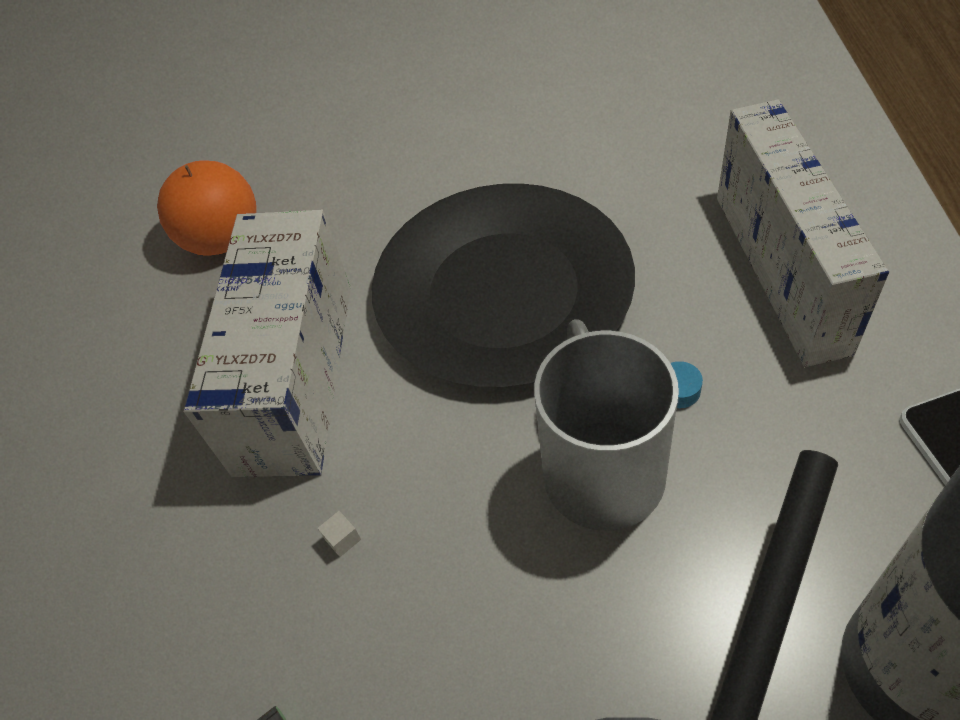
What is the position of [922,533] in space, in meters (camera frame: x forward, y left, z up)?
(0.385, -0.196, -0.077)

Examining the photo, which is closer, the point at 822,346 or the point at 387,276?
the point at 822,346

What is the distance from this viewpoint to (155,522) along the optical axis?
0.61m

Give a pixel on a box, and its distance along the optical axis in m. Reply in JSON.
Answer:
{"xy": [272, 347], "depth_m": 0.569}

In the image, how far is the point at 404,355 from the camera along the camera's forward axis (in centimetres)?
64.4

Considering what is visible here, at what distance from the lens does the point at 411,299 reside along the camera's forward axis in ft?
2.25

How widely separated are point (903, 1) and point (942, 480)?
6.315ft

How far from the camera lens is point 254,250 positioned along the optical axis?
62.2cm

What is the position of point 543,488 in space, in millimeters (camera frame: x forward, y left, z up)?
(589, -43, -87)

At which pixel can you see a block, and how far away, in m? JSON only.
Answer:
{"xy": [339, 533], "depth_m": 0.567}

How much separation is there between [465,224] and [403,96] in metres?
0.20

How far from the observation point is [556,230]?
71.2 centimetres

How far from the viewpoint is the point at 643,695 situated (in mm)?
506

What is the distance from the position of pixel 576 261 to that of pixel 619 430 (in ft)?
0.52

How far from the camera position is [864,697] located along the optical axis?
48.2 cm

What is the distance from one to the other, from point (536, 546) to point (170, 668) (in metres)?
0.24

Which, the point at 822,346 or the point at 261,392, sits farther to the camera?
the point at 822,346

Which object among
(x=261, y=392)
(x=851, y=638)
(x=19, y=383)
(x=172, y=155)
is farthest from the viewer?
(x=172, y=155)

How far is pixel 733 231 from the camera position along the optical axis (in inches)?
27.63
